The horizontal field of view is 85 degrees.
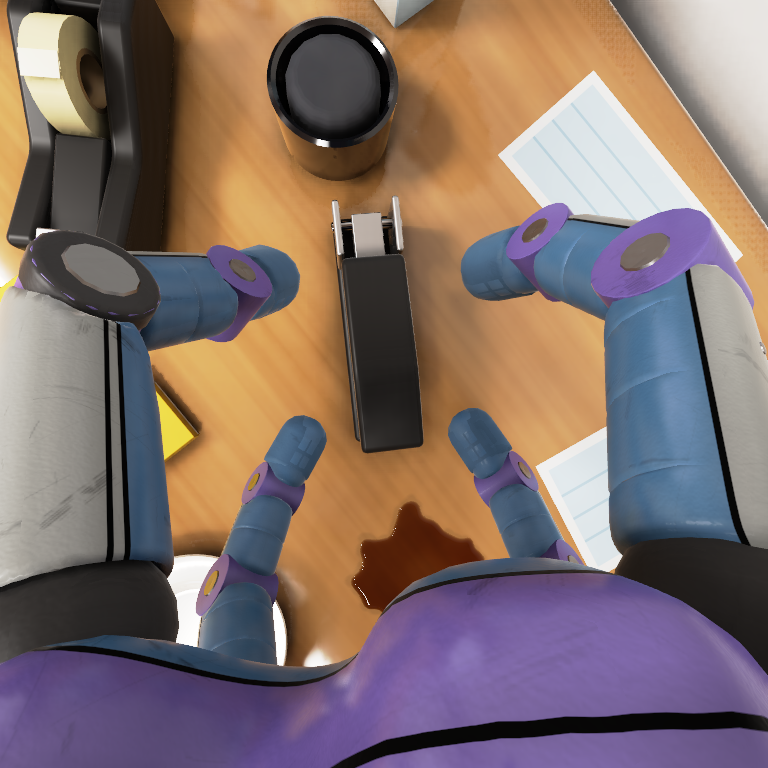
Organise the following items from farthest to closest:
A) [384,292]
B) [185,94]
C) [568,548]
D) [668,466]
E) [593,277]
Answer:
[185,94], [384,292], [568,548], [593,277], [668,466]

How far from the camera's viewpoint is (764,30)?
0.259m

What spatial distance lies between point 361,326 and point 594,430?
194 mm

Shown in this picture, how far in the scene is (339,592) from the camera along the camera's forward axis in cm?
29.1

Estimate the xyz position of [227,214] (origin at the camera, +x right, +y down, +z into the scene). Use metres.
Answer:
(-0.106, -0.114, 0.282)

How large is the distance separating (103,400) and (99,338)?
13 mm

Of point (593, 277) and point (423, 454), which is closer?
point (593, 277)

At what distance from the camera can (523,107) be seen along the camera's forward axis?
298mm

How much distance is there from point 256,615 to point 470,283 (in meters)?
0.130

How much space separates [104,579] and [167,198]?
0.294 m

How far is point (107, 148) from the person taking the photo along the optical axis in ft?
0.786

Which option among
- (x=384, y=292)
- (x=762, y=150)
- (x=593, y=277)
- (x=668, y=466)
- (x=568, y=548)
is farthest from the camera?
(x=762, y=150)

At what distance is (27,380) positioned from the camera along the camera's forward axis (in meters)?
0.060

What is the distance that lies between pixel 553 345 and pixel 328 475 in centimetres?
18.5

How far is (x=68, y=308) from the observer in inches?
2.76

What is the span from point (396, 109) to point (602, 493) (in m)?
0.310

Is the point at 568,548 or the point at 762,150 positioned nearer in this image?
the point at 568,548

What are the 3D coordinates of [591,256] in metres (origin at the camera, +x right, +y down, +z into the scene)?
(0.046, -0.028, 0.092)

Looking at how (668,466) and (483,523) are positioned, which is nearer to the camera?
(668,466)

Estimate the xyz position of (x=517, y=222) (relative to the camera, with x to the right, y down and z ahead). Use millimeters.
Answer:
(95, -115, 299)

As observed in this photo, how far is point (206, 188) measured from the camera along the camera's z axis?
0.281m

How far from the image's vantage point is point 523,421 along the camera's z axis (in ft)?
0.986

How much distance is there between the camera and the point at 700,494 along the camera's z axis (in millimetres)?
51
